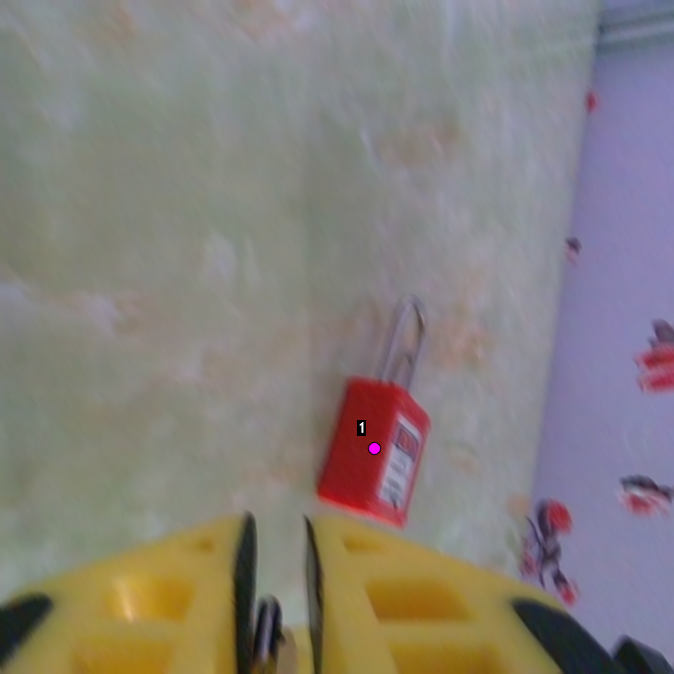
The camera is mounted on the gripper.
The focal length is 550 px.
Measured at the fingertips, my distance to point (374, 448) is 99mm.
